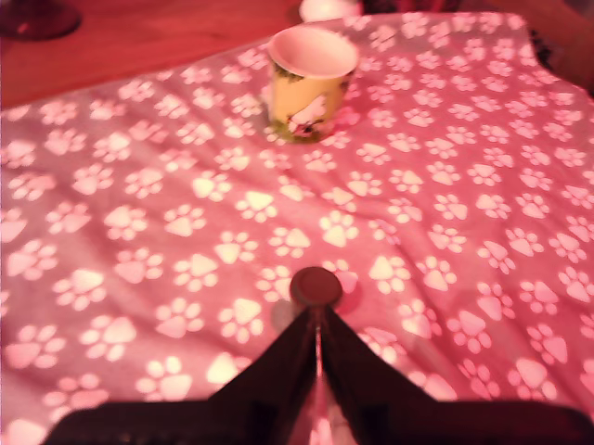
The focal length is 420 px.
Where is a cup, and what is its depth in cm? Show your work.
Pixel: (314, 62)
Edge pixels: (313, 26), (313, 141)
Size in pixels = 141 - 26 = 115 px
Physical size ~ 11.1 cm
Distance = focal length * physical size / size in pixels = 420 * 11.1 / 115 = 40.5 cm
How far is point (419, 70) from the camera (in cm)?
54.2
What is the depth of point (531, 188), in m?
0.428
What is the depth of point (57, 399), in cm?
24.7
